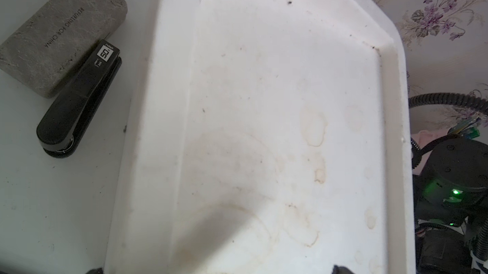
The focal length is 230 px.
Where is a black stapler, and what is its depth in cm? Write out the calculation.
Location: (65, 121)
Edge pixels: (47, 153), (112, 45)
Size in the image = √((112 − 47)² + (153 − 45)²) = 126 px
True size ≈ 14.8 cm
Distance = focal length × true size ÷ size in the image = 230 × 14.8 ÷ 126 = 27.0 cm
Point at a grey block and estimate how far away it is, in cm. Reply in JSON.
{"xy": [44, 52], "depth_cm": 27.3}
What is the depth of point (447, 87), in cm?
57.7
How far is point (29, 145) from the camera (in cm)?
28.4
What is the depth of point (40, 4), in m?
0.306
